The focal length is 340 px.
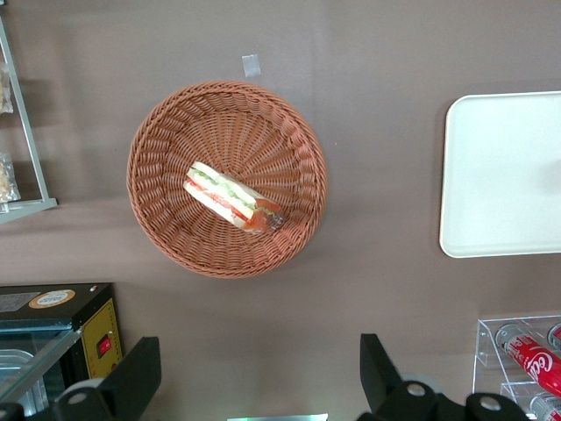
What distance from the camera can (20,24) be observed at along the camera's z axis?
502 mm

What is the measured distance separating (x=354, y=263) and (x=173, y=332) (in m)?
0.35

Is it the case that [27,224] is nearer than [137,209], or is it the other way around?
[137,209]

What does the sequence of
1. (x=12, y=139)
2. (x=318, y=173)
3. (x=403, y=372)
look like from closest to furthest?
(x=318, y=173) → (x=12, y=139) → (x=403, y=372)

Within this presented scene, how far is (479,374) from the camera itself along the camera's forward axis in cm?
63.8

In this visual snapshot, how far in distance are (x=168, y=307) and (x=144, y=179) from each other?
0.24 m

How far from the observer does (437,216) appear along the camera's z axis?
1.866 feet

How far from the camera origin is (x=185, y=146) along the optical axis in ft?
1.75

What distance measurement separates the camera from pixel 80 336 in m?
0.49

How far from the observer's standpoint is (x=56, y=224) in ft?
1.88

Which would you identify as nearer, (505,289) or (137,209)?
(137,209)

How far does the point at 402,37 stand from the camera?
50.7cm

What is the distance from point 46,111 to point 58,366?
0.38 meters

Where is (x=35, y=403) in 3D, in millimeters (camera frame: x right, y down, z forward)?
(-348, 263, 477)

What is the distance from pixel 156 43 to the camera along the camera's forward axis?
0.51 meters

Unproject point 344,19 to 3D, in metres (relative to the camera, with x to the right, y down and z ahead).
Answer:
(0.090, -0.290, 0.501)

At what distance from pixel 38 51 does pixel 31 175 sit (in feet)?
0.63
